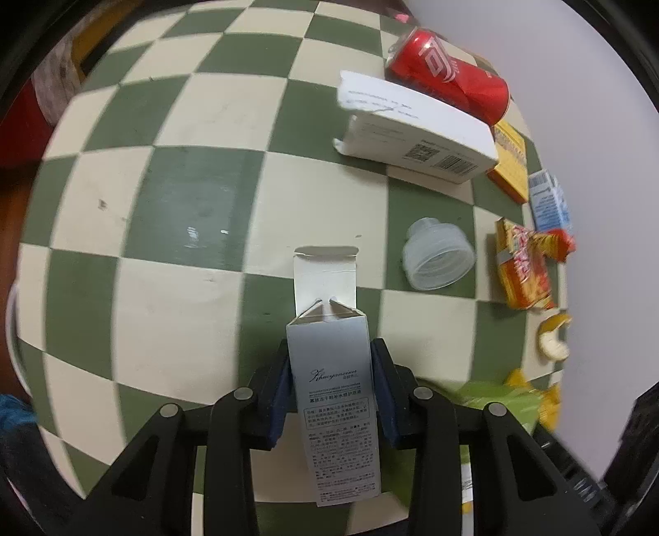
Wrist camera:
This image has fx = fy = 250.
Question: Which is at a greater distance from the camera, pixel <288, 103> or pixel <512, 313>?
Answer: pixel <512, 313>

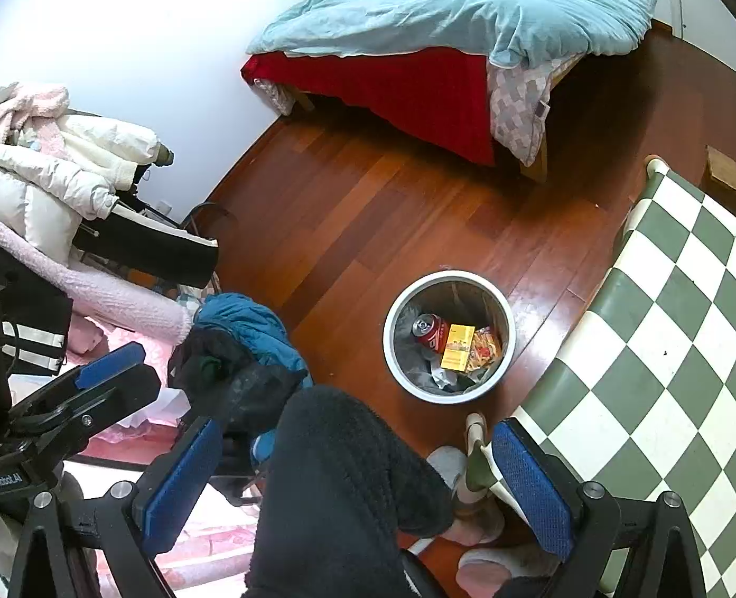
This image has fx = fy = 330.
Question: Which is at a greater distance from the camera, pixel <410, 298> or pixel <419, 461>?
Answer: pixel <410, 298>

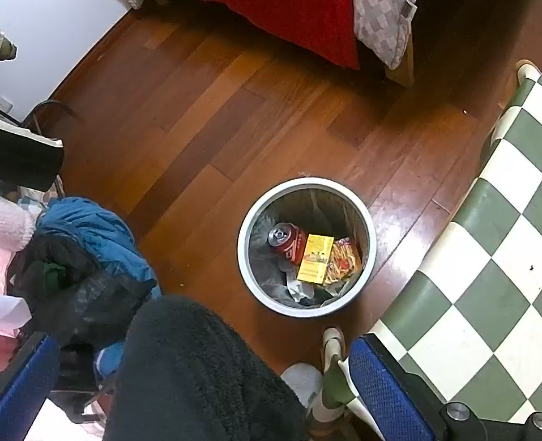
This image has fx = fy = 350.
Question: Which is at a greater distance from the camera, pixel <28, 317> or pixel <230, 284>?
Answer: pixel <230, 284>

